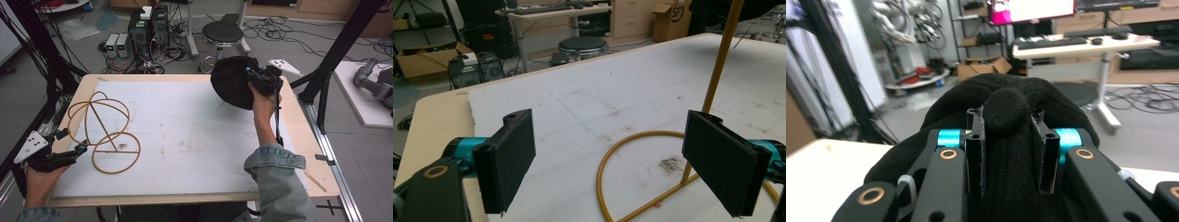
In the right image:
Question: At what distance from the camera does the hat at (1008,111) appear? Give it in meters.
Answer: About 0.096 meters.

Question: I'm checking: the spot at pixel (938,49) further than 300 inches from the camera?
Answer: no

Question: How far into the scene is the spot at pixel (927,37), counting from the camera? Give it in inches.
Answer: Roughly 113.5 inches from the viewpoint.

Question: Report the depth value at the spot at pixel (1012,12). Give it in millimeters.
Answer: The depth is 1503 millimeters.

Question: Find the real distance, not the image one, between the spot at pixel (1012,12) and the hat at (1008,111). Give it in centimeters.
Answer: approx 160.2 centimeters

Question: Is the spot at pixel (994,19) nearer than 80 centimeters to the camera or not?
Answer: no

